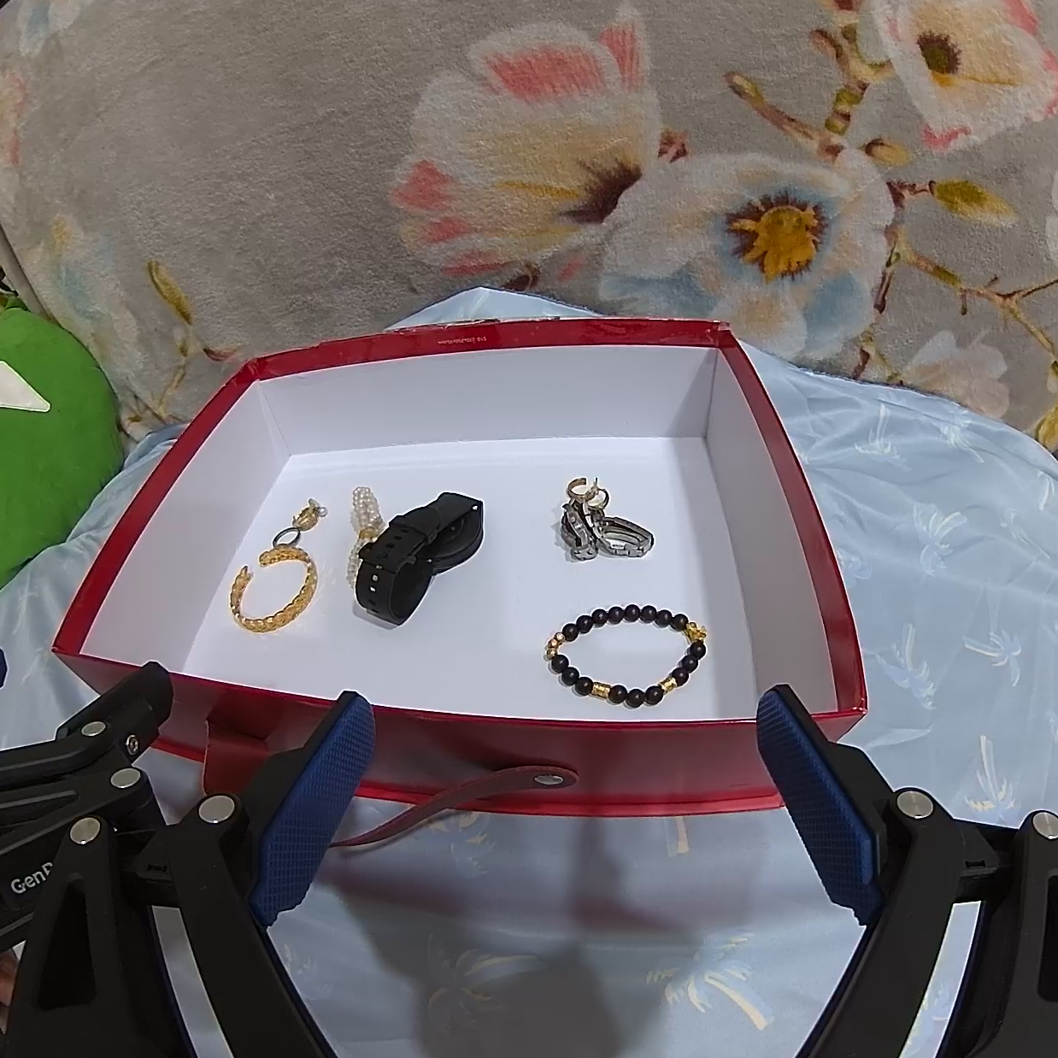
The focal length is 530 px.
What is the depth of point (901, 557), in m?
0.292
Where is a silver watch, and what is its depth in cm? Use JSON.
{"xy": [604, 530], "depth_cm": 29.2}
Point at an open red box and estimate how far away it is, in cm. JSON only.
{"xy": [480, 761], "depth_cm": 16.1}
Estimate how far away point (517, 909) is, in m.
0.170
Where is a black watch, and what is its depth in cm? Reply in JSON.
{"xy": [420, 564], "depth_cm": 26.5}
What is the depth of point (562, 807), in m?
0.202
